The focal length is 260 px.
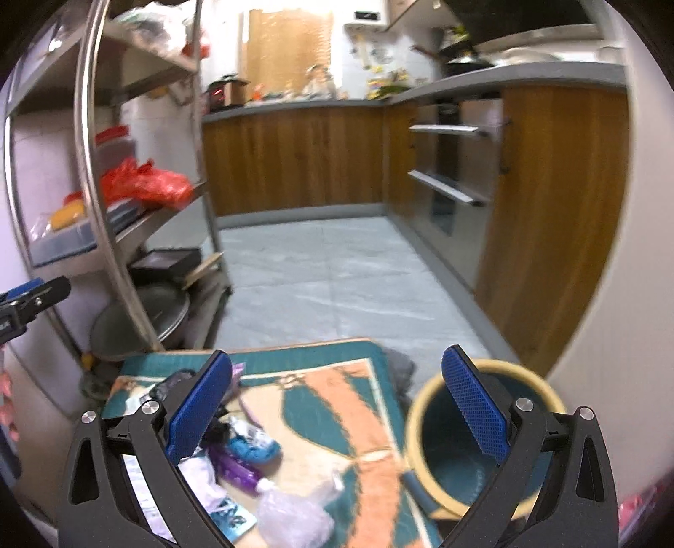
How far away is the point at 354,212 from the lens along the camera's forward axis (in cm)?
169.1

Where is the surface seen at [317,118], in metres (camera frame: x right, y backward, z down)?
(-0.122, -1.338, -0.961)

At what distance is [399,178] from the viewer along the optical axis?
132.6 centimetres

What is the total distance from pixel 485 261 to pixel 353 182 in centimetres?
112.4

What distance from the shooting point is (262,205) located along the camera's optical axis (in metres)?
1.600

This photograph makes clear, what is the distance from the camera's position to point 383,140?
1446 millimetres

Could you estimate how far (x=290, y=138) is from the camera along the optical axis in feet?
4.551

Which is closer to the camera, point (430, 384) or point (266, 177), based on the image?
point (430, 384)

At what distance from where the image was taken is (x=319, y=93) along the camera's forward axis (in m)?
1.611

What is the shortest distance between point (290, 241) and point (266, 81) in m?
1.412

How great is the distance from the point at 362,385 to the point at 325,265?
846 mm

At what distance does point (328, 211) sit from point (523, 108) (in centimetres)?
137.6

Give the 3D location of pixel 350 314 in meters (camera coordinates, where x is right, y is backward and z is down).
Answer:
(0.044, -0.887, 0.121)

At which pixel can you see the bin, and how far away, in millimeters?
(453,449), 393 millimeters

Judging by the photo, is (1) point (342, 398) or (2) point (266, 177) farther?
(2) point (266, 177)

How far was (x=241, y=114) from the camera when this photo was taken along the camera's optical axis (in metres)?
1.259

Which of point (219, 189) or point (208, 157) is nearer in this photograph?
point (208, 157)

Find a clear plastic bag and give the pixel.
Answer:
(295, 514)

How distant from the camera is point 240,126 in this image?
4.274 feet
